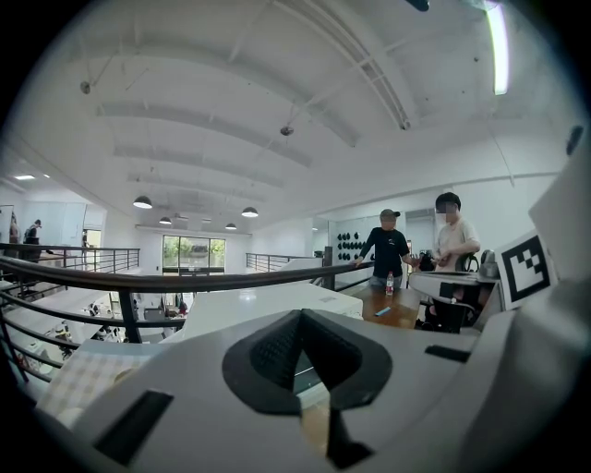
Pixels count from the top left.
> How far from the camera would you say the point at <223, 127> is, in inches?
87.5in
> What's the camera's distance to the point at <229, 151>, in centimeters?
299.6cm
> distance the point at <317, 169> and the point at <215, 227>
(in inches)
194.5in
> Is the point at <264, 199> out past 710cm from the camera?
No
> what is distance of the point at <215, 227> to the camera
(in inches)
225.7in
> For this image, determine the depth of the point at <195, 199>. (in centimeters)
484.6cm
